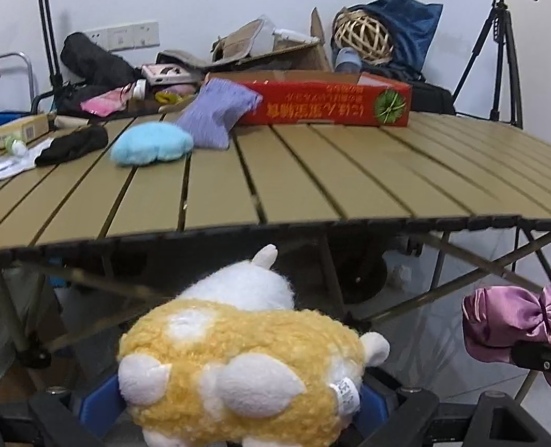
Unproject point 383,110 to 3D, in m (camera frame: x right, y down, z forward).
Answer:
(0.179, -0.189, 0.605)

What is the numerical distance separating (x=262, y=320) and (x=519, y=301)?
0.646 feet

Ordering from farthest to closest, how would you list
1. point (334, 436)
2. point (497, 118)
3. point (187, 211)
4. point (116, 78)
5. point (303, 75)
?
point (497, 118) > point (116, 78) > point (303, 75) > point (187, 211) > point (334, 436)

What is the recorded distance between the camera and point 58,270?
33.7 centimetres

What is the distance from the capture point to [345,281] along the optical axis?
966 millimetres

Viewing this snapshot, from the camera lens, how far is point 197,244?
10.58 inches

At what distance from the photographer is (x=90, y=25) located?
3.591 feet

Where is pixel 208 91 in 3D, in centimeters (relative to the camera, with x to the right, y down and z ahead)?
(-9.1, -19.3, 53.1)

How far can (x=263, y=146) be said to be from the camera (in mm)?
482

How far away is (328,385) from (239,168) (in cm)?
31.1

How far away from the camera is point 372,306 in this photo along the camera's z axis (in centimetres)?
97.5

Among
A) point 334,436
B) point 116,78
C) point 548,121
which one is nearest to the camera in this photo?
point 334,436

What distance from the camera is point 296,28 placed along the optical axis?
1238 millimetres

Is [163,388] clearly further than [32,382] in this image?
No

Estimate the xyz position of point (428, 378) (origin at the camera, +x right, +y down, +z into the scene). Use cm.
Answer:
(34.2, 32.7, 75.1)

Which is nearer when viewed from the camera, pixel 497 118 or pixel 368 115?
pixel 368 115

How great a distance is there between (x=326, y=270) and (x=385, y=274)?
0.500 m

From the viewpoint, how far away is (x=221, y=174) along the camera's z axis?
38.2 cm

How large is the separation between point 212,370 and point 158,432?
2.9 cm

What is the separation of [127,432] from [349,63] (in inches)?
39.06

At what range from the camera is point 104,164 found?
1.424 feet

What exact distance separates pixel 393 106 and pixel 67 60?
103.0 centimetres

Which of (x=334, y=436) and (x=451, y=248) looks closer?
(x=334, y=436)
